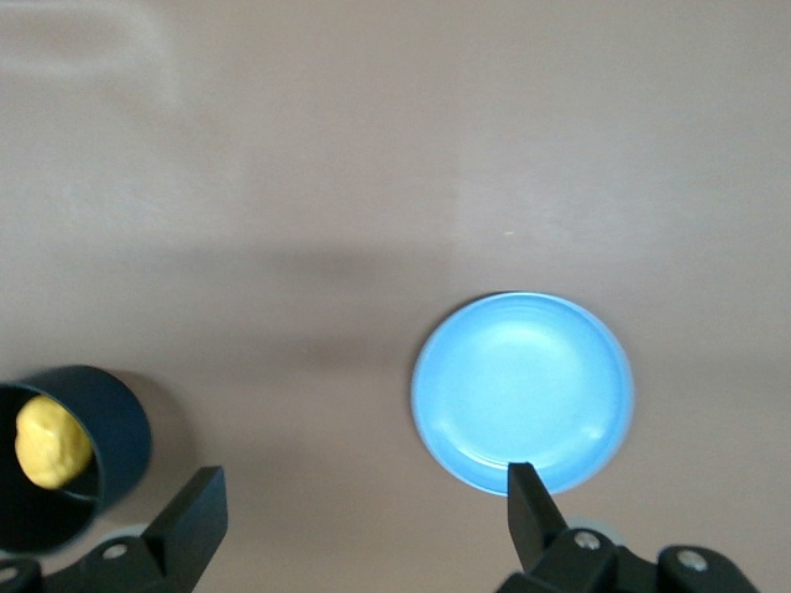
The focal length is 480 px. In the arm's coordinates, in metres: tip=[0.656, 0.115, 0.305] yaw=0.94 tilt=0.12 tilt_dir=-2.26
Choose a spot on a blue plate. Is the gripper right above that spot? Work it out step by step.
Blue plate: pixel (523, 377)
Going straight down, the gripper lands at: (422, 325)
Gap right in the image ≈ 0.096 m
Gap up in the image ≈ -0.049 m
Image right, in the arm's axes = (cos(yaw), sin(yaw)) = (cos(0.94), sin(0.94)) = (0.590, 0.808)
Image up, in the arm's axes = (-sin(yaw), cos(yaw)) = (-0.808, 0.590)
Move = gap right × image right + gap up × image up = 0.096 × (0.590, 0.808) + (-0.049) × (-0.808, 0.590) = (0.096, 0.049) m
Goal = tip + move = (0.656, 0.115) + (0.096, 0.049) = (0.752, 0.164) m
Distance to move = √(0.096² + 0.049²) = 0.108 m
Lined up (within 0.02 m)? 0.108 ≥ 0.02, so no
